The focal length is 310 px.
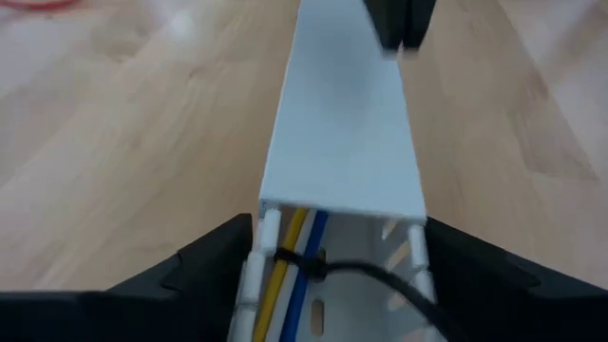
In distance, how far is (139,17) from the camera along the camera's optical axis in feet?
0.793

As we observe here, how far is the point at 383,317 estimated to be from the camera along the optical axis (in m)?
0.125

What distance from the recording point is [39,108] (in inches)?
6.71

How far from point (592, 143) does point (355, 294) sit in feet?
0.677

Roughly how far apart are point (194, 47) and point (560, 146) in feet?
0.865

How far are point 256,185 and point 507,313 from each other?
4.59 inches

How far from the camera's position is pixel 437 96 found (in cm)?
22.1

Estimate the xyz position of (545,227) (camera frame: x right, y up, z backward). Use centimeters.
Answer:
(12.7, -2.8, -16.1)

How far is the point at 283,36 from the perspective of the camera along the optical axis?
24.8 centimetres

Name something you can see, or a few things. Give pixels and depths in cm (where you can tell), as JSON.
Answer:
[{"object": "cables", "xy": [284, 255]}, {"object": "channel", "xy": [347, 134], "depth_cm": 11.2}]

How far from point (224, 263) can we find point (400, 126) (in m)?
0.080

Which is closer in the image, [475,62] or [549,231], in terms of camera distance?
[549,231]

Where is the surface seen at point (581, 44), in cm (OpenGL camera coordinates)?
(27.3, 12.9, -30.2)

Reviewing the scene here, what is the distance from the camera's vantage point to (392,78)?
0.134m

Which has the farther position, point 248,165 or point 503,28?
point 503,28

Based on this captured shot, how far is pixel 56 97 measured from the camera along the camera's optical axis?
0.178 metres

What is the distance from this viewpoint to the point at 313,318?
0.397 feet

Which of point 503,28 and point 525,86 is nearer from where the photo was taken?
point 525,86
